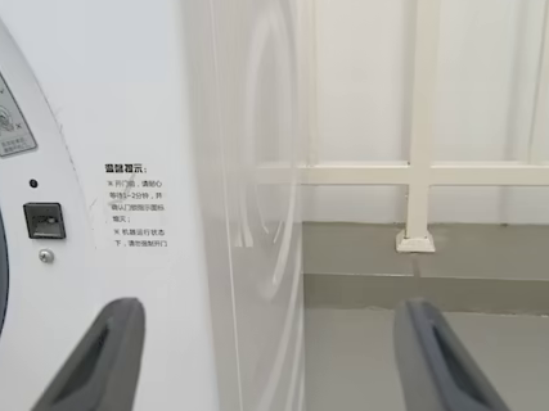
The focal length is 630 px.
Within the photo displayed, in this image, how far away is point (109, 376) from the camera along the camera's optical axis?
0.086 m

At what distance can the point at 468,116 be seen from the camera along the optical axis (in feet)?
4.348

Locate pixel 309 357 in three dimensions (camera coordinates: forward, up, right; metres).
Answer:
(1.078, -0.264, 0.057)

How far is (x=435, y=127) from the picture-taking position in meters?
1.341

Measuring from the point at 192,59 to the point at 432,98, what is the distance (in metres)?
0.996

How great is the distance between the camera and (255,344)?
48.2 centimetres

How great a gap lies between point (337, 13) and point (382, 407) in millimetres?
779

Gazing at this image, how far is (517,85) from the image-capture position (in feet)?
4.248

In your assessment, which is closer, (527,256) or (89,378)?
(89,378)

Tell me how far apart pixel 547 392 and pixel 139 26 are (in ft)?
2.939

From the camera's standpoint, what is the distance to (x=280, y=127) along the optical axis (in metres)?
0.624

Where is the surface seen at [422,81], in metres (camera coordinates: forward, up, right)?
(1.235, 0.232, 0.276)

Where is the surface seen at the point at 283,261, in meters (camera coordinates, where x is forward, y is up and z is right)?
(0.647, -0.058, 0.007)

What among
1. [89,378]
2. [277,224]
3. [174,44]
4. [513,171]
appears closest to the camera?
[89,378]

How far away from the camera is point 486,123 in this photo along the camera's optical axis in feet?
4.345

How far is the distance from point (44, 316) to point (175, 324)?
0.095 m

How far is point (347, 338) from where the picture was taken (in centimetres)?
113.3

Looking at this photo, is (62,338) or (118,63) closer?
(118,63)

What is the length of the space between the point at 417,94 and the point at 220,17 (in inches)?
36.92

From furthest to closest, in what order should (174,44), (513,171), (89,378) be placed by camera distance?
(513,171)
(174,44)
(89,378)

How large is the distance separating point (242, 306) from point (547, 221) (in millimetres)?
1167

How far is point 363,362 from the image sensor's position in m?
1.059
